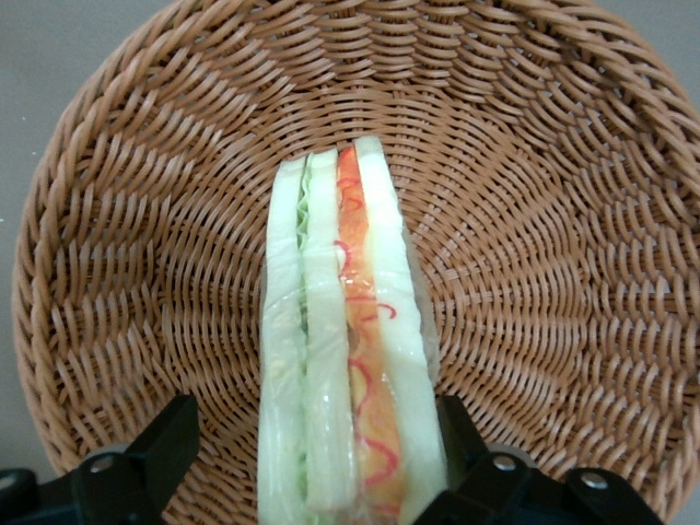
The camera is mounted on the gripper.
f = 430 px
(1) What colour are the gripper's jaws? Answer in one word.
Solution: Black
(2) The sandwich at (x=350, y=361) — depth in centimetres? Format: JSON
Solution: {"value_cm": 12.0}
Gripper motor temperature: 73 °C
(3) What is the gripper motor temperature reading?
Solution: 73 °C
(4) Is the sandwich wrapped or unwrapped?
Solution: The sandwich is wrapped in clear plastic.
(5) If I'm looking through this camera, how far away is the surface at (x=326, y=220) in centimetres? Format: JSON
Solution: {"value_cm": 15.2}
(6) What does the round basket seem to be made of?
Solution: Woven wicker
